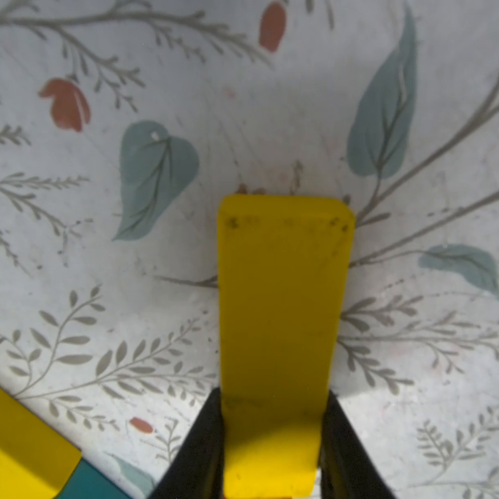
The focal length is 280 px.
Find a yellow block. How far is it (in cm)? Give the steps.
Position in the image: (261, 362)
Opposite edges: (221, 347), (333, 347)
Size in pixels = 333 − 221 = 112 px
True size ≈ 3.0 cm
Distance from the camera = focal length × true size ÷ size in pixels = 280 × 3.0 ÷ 112 = 7.5 cm
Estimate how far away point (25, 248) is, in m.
0.082
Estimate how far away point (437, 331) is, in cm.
8.5
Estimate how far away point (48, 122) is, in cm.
6.9
